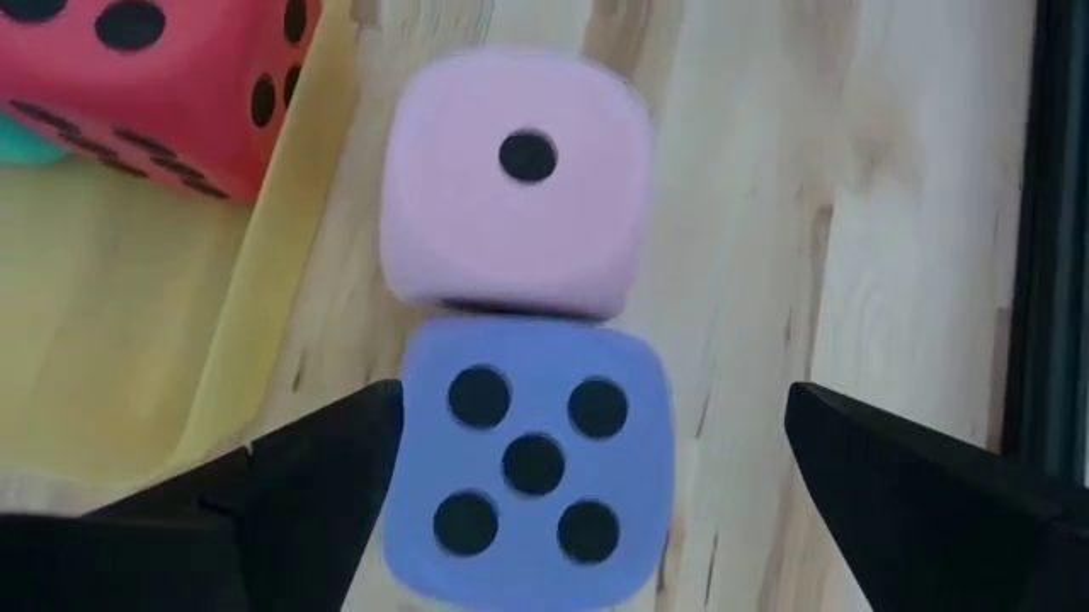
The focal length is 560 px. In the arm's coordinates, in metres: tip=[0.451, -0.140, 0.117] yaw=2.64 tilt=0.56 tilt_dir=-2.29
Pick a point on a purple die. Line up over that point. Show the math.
Purple die: at (531, 459)
Going straight down, the gripper lands at: (564, 403)
Error right in the picture ≈ -0.009 m
Error up in the picture ≈ -0.014 m
Picture right, in the arm's axes = (cos(yaw), sin(yaw)) = (cos(2.64), sin(2.64)) = (-0.877, 0.481)
Picture up, in the arm's axes = (-sin(yaw), cos(yaw)) = (-0.481, -0.877)
Move = error right × picture right + error up × picture up = -0.009 × (-0.877, 0.481) + (-0.014) × (-0.481, -0.877) = (0.015, 0.008) m
Goal = tip + move = (0.451, -0.140) + (0.015, 0.008) = (0.466, -0.132) m
Length of the move = √(0.015² + 0.008²) = 0.017 m
Already lined up (within 0.02 m)? 0.017 < 0.02, so yes
